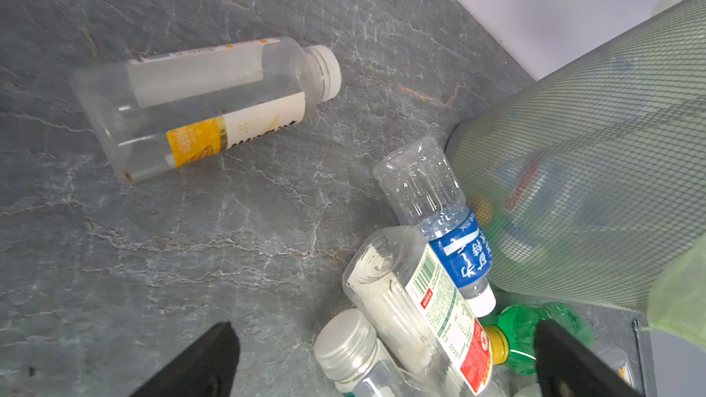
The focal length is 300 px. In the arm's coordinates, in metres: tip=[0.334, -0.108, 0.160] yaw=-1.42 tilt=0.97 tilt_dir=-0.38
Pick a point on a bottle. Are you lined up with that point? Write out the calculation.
Bottle: at (170, 108)
Where the gripper would land, going straight down: (252, 307)
Offset right in the picture: about -0.067 m
Offset up in the picture: about 0.096 m
Picture right, in the arm's axes = (cos(yaw), sin(yaw)) = (cos(-1.42), sin(-1.42)) = (0.150, -0.989)
Picture up, in the arm's axes = (-sin(yaw), cos(yaw)) = (0.989, 0.150)
Move = offset right * picture right + offset up * picture up = -0.067 * (0.150, -0.989) + 0.096 * (0.989, 0.150) = (0.085, 0.081) m
New position = tip + move = (0.334, -0.108) + (0.085, 0.081) = (0.419, -0.027) m
Distance to move = sqrt(0.085^2 + 0.081^2) = 0.117 m
Lined up (within 0.02 m)? 0.117 >= 0.02, so no
